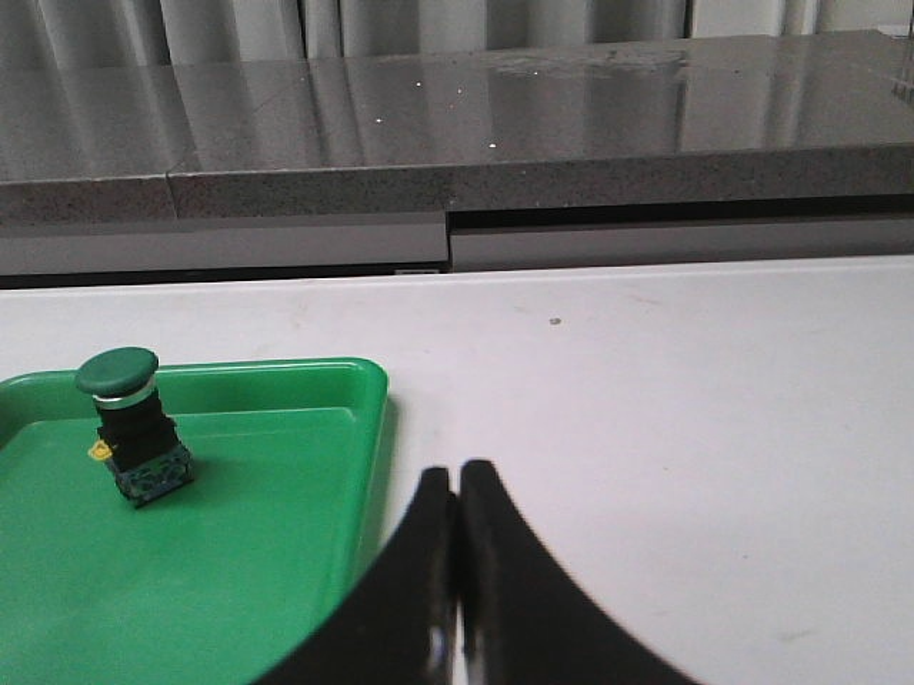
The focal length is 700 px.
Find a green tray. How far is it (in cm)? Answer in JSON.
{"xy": [287, 572], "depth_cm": 32.8}
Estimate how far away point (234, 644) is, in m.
0.296
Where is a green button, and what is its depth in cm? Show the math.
Pixel: (130, 425)
Edge pixels: (105, 353), (155, 499)
Size in pixels = sqrt((155 - 105)^2 + (499 - 353)^2) = 154 px
True size: about 8.3 cm
Depth = focal length * true size / size in pixels = 700 * 8.3 / 154 = 37.7 cm
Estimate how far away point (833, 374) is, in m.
0.441
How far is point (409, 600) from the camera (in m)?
0.075
